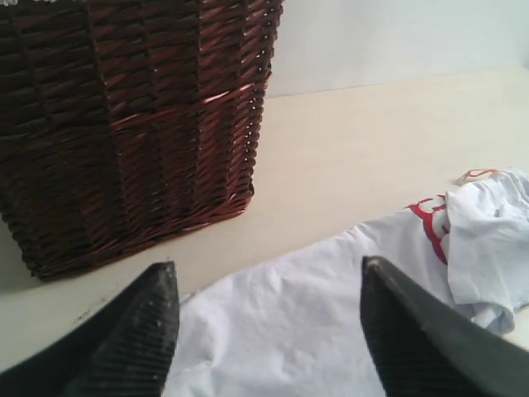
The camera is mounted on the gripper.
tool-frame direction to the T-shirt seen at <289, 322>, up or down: down
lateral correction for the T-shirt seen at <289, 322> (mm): right by 28
